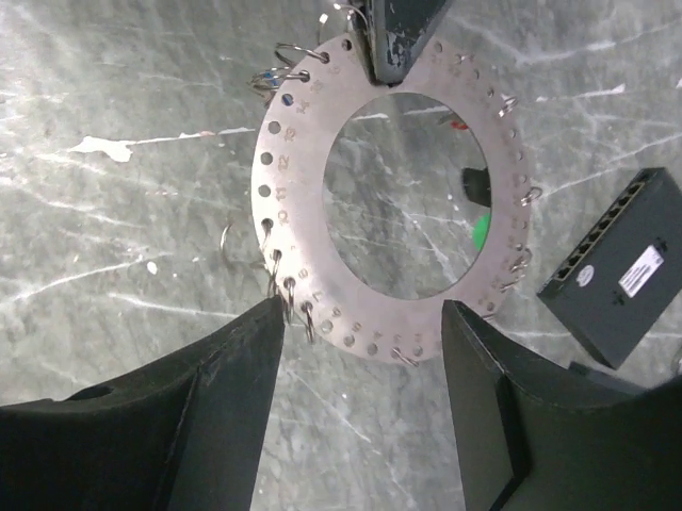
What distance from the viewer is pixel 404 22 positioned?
6.85 inches

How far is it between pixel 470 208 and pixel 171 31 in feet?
0.825

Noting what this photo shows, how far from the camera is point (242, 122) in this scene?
1.080 feet

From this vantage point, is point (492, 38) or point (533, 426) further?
point (492, 38)

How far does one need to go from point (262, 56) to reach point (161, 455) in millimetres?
308

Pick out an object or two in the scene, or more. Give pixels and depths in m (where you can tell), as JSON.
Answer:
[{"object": "black flat box", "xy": [628, 267], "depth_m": 0.384}, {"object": "flat silver ring plate", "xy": [287, 203]}]

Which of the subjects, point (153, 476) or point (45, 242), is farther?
point (45, 242)

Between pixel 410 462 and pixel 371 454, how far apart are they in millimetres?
37

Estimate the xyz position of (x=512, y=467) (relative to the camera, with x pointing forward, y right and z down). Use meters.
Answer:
(0.071, 0.027, 0.034)

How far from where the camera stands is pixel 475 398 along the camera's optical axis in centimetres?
9.7

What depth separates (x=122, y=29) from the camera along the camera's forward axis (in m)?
0.308

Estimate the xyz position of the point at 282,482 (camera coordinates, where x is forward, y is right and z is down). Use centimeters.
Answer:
(36.5, -4.5, 17.7)

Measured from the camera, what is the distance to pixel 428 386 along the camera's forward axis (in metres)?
0.383

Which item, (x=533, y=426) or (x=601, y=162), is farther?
(x=601, y=162)

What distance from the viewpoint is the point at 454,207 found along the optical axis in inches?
14.54

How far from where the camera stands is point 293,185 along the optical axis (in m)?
0.167

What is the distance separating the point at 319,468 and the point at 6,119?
324 millimetres

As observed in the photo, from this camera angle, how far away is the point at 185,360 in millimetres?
99
